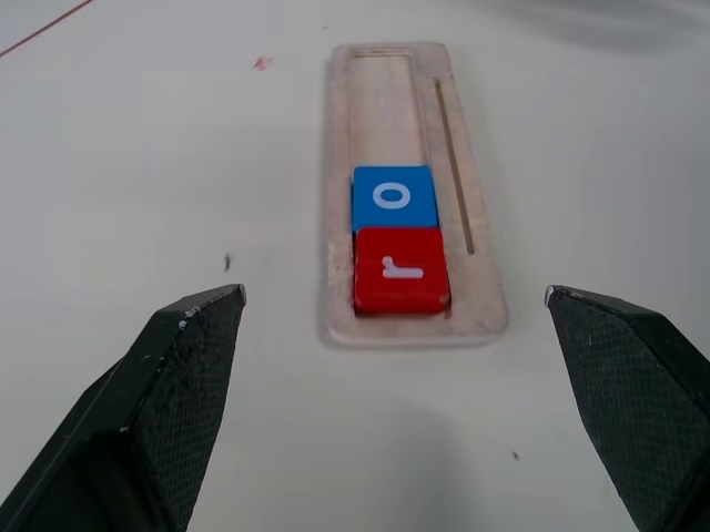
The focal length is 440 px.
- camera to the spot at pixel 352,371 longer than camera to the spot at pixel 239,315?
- Yep
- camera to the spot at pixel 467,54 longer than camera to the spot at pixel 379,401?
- Yep
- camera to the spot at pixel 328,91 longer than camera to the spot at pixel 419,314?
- Yep
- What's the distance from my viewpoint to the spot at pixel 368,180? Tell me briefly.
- It's roughly 16.8 cm from the lens.
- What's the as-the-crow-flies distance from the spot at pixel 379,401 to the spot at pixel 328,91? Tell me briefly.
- ~14.1 cm
